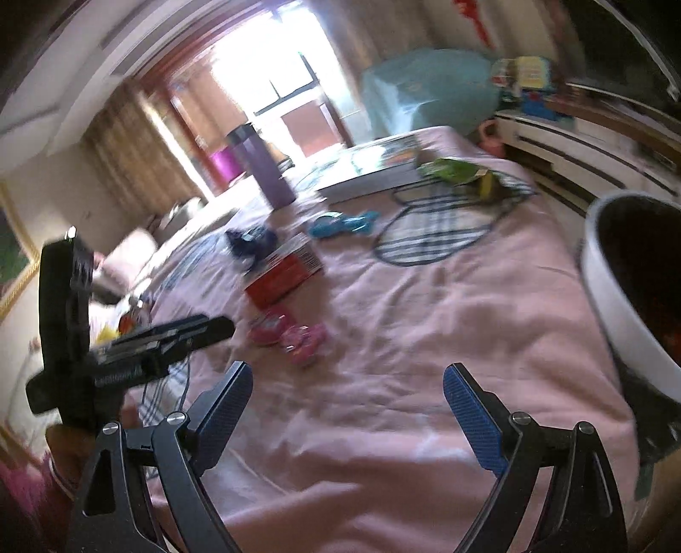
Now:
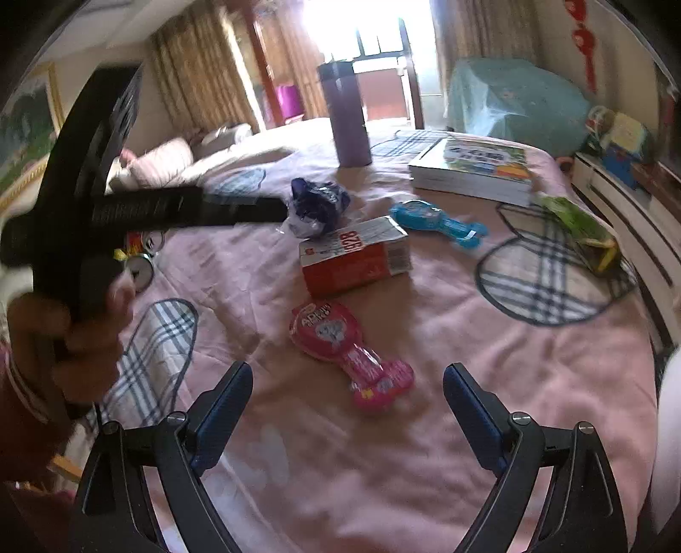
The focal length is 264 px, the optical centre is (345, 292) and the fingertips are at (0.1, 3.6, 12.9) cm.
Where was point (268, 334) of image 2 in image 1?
[236, 344]
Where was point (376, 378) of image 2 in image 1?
[302, 339]
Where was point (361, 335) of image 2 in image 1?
[292, 319]
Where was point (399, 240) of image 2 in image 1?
[302, 247]
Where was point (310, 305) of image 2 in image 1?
[260, 315]
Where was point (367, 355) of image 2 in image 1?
[295, 328]
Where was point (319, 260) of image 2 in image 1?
[254, 280]
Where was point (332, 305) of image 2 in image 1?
[274, 308]
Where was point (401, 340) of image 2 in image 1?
[320, 313]
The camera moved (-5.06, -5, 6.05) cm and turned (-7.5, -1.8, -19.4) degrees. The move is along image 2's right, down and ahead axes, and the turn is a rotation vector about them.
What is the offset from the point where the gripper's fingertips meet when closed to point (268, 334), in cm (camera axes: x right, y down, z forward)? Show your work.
Match in image 1: (236, 344)
Lens distortion: small
Without the rotation = (236, 344) rotated by (7.5, 1.8, 19.4) degrees = (241, 272)
Disparity in y = 272 − 334 = -62 px
Pixels from centre = 272 − 292 = -20 px
Depth = (focal length × move down − pixels from centre × move ahead) ÷ disparity = (264 × (-5) − (-20) × 6.05) ÷ (-62) = (-1320 − (-121)) ÷ (-62) = -1199 ÷ (-62) = 19.3 cm
Right of the camera ≈ -5.9 cm
Down from the camera ≈ 3.2 cm
Offset = (right, down, depth) − fingertips = (-5.9, 3.2, 19.3) − (0.1, 3.6, 12.9) = (-6.0, -0.4, 6.4) cm
Between the fingers? no
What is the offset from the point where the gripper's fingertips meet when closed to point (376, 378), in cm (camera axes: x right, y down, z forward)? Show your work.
Match in image 1: (302, 339)
Lens distortion: small
Without the rotation = (302, 339) rotated by (7.5, 1.8, 19.4) degrees = (304, 289)
Disparity in y = 289 − 378 = -89 px
Pixels from centre = 289 − 292 = -3 px
Depth = (focal length × move down − pixels from centre × move ahead) ÷ disparity = (264 × (-5) − (-3) × 6.05) ÷ (-89) = (-1320 − (-18.15)) ÷ (-89) = -1301.85 ÷ (-89) = 14.6 cm
Right of the camera ≈ 1.7 cm
Down from the camera ≈ 5.0 cm
Offset = (right, down, depth) − fingertips = (1.7, 5.0, 14.6) − (0.1, 3.6, 12.9) = (1.6, 1.4, 1.7) cm
Between the fingers? maybe
